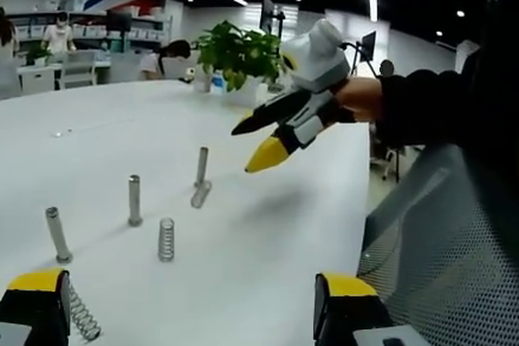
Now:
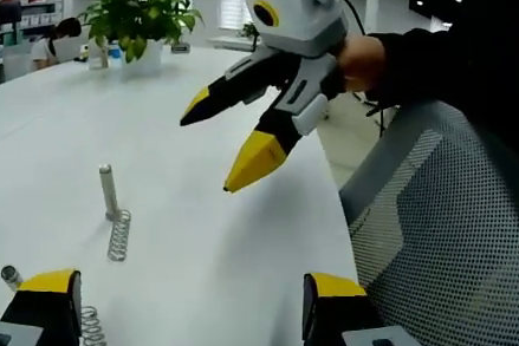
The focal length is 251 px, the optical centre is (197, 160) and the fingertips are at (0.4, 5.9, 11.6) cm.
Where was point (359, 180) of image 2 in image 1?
[383, 209]
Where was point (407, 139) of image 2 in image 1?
[423, 177]
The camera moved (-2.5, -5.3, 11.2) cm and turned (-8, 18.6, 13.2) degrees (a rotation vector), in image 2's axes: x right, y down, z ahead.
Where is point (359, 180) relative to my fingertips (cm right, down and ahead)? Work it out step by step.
Match in image 1: (383, 209)
Lens distortion: too large to triangulate
Depth by eye ≈ 26.8 cm
Right of the camera ≈ 20.5 cm
Down from the camera ≈ 2.5 cm
Offset = (right, down, depth) - fingertips = (20.5, 2.5, 26.8) - (0.4, 5.9, 11.6) = (20.1, -3.4, 15.2) cm
Would the fingertips close on that exact spot? no
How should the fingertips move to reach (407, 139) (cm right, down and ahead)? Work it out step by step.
Match in image 1: (423, 177)
Lens distortion: too large to triangulate
Depth by eye ≈ 20.8 cm
Right of the camera ≈ 23.6 cm
Down from the camera ≈ -2.3 cm
Offset = (right, down, depth) - fingertips = (23.6, -2.3, 20.8) - (0.4, 5.9, 11.6) = (23.2, -8.2, 9.2) cm
Would the fingertips close on that exact spot? no
